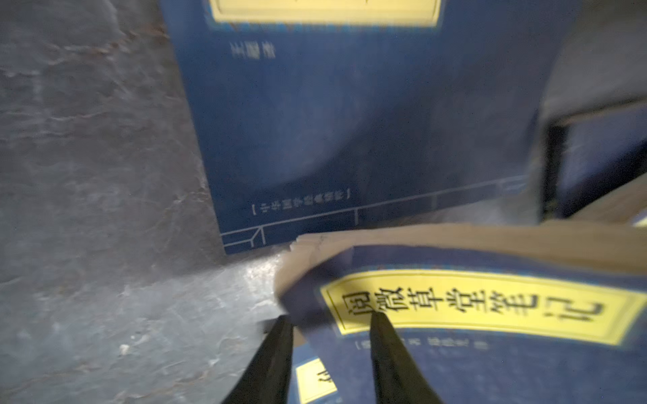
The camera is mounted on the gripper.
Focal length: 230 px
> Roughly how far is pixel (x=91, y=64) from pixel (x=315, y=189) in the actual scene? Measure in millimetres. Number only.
100
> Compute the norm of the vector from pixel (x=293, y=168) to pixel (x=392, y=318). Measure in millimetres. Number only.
74
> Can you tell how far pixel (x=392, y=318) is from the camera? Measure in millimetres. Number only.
93
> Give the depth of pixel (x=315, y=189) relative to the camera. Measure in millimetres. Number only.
112
